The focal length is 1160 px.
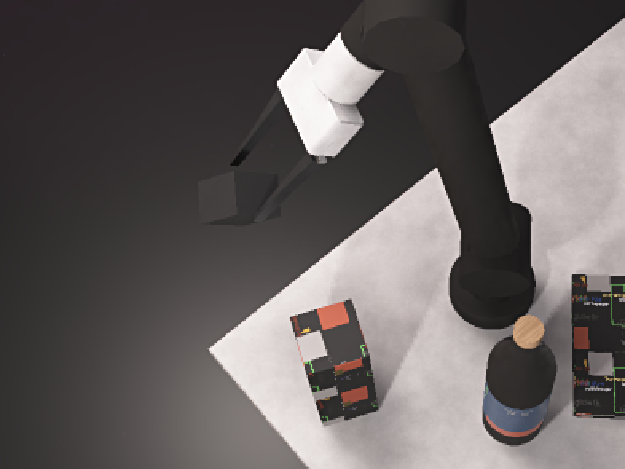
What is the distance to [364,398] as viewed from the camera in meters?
1.401

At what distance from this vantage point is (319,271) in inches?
61.11

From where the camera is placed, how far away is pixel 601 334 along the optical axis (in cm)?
146.3

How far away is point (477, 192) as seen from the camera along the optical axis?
1205 millimetres

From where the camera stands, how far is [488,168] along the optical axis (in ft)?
3.872

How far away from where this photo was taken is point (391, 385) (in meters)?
1.474

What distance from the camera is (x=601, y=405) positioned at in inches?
56.02
